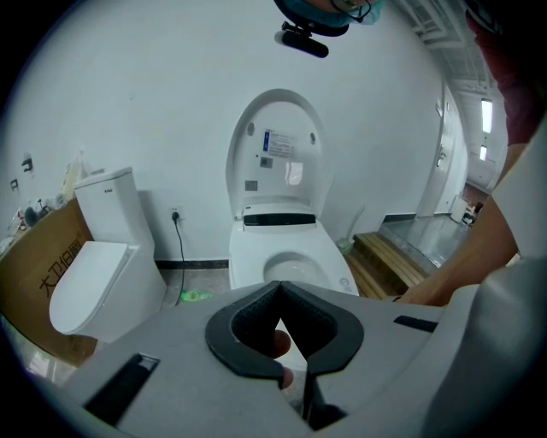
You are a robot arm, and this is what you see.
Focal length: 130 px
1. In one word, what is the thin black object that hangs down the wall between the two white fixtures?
Cable
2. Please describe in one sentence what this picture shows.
A wide-angle view over a gripper with dark jaws shows two white toilets against a white wall, with brown cardboard on the left, a person's arm on the right and a corridor in the background.
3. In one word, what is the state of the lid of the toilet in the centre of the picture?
Open
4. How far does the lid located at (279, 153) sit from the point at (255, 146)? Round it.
Roughly 10 cm.
